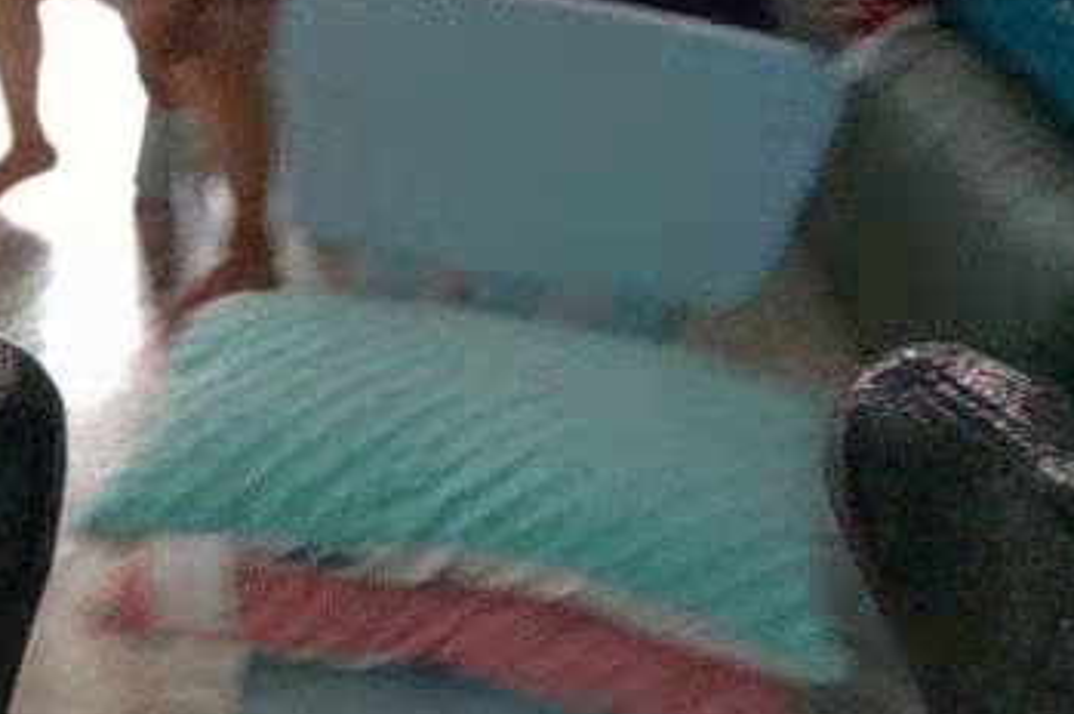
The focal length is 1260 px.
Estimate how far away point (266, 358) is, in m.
0.79
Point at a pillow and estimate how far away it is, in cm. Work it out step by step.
Location: (546, 650)
Edges: (120, 571), (795, 711)
Size in the image = sqrt((795 - 120)^2 + (711 - 571)^2) = 689 px
Actual size: about 40.0 cm
Depth = focal length * actual size / size in the image = 1260 * 40.0 / 689 = 73.1 cm
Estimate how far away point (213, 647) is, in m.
0.76
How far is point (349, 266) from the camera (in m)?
0.93
